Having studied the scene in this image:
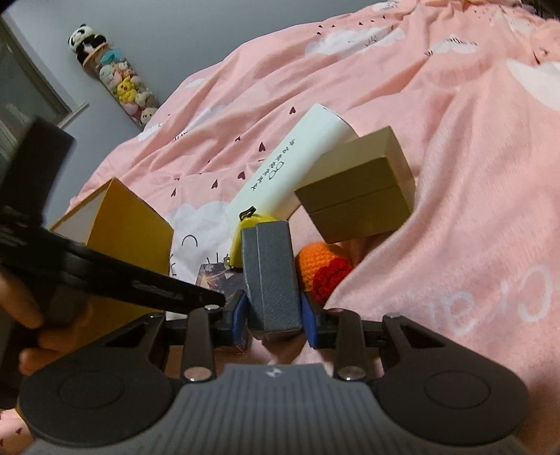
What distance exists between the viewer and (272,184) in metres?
0.237

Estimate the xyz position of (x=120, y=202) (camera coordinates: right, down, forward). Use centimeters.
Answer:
(-16.8, -3.4, 24.6)

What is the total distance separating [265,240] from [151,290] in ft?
0.224

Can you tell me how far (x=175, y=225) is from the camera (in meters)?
0.319

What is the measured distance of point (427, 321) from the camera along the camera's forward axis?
0.094m

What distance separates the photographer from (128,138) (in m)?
1.765

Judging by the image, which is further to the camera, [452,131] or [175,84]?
[175,84]

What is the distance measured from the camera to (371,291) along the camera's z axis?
0.429ft

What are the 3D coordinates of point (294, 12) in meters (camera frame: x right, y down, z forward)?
(0.120, -1.477, 1.288)

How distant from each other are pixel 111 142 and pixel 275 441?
2122 mm

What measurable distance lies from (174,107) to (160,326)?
2.837ft

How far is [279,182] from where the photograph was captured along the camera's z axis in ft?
0.761

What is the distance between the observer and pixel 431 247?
0.113m

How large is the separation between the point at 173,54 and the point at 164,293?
6.829 ft

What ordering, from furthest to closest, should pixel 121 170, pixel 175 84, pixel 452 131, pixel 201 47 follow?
pixel 175 84 > pixel 201 47 > pixel 121 170 > pixel 452 131

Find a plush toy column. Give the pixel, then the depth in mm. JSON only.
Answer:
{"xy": [115, 77], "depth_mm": 1466}

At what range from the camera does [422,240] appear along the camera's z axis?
4.71 inches

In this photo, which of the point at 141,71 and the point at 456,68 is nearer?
the point at 456,68

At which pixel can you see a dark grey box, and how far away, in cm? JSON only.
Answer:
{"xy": [271, 276], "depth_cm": 13.6}
